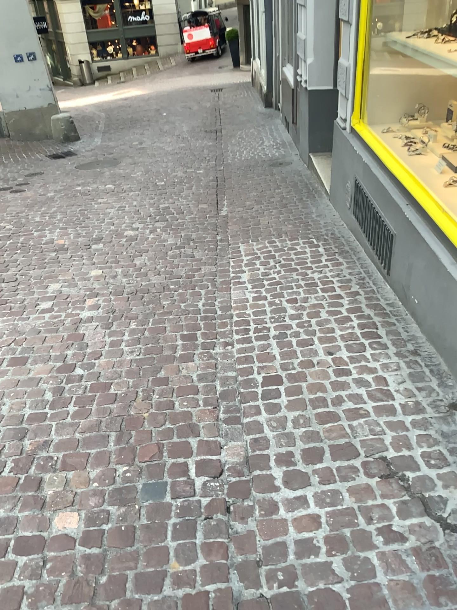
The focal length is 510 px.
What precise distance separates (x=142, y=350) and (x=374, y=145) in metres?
2.20

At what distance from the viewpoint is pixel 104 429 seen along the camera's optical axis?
89.6 inches

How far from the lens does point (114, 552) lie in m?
1.70

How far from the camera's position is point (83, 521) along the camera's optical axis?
182 centimetres

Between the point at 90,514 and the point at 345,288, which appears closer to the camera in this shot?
the point at 90,514

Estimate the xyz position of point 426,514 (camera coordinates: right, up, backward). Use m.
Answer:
(0.67, -0.73, -1.72)

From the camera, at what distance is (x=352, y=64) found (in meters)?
3.98

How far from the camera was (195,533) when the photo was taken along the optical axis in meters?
1.75

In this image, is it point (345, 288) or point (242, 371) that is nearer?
point (242, 371)

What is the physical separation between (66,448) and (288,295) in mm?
1734

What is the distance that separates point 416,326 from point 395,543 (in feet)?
4.69

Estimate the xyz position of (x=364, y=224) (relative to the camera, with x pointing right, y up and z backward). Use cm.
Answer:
(102, 56, -379)

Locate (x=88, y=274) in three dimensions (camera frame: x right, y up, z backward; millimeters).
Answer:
(-1094, 191, -3971)

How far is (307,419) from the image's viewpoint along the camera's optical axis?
2236 millimetres

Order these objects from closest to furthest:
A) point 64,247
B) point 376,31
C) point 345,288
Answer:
1. point 345,288
2. point 376,31
3. point 64,247

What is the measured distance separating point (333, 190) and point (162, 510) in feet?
11.7

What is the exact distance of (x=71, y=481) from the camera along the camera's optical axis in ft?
6.57

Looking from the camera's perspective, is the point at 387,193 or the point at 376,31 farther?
the point at 376,31

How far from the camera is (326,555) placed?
1632 mm

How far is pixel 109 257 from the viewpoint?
14.0 ft

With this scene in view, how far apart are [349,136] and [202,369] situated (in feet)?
8.16

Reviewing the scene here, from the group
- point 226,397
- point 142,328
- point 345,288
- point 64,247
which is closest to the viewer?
point 226,397

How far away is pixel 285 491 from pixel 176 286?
2.03 metres
